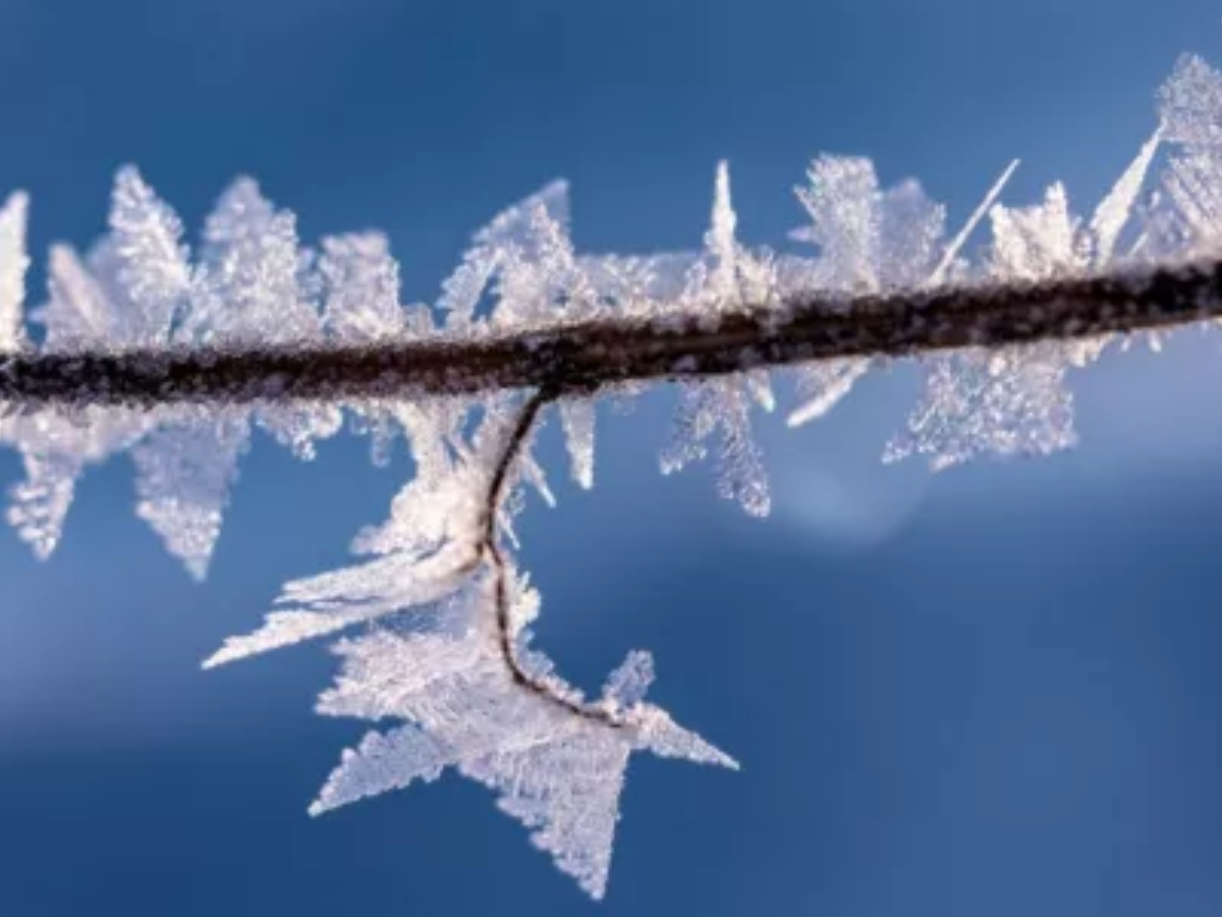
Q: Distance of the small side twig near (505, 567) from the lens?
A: ~8.4 cm.
